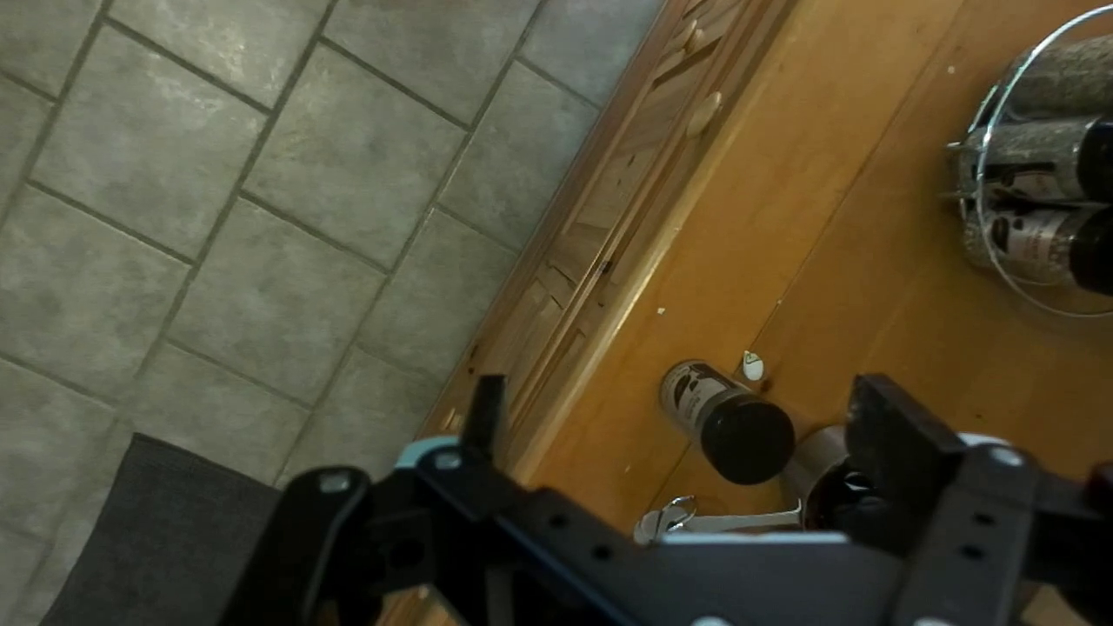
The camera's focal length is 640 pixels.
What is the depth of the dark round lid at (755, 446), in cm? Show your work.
Physical size ~ 4.4 cm
Edges: (716, 407), (780, 471)
Size in the image = sqrt((780 - 716)**2 + (471 - 407)**2) = 91 px
Distance from the camera = focal length * physical size / size in the image = 640 * 4.4 / 91 = 30.9 cm
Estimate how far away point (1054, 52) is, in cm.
34.2
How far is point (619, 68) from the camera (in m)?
1.181
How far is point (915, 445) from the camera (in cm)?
13.0
